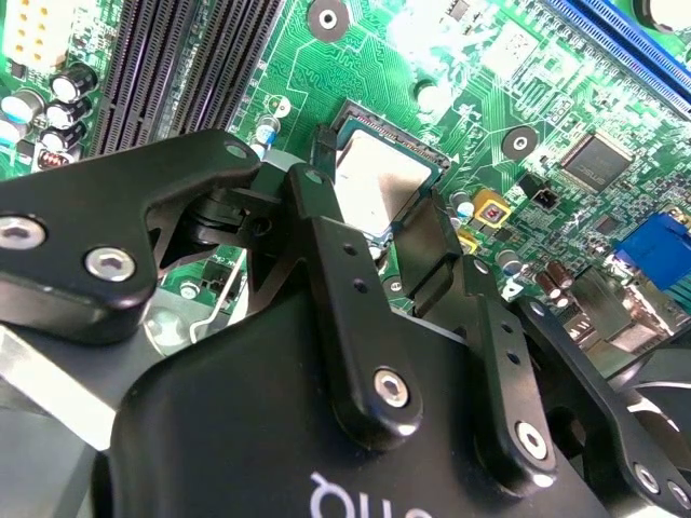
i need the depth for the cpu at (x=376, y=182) 5.8 inches
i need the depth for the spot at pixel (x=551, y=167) 6.0 inches
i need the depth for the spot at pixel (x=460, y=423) 3.1 inches
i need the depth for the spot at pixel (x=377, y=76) 5.1 inches
